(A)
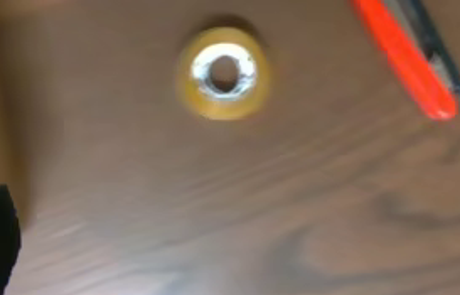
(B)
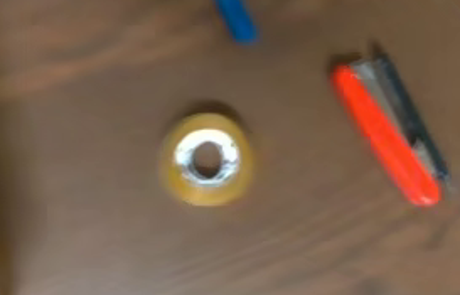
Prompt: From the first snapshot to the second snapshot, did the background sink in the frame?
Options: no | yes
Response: yes

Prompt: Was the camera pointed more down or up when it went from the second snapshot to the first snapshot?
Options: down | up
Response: down

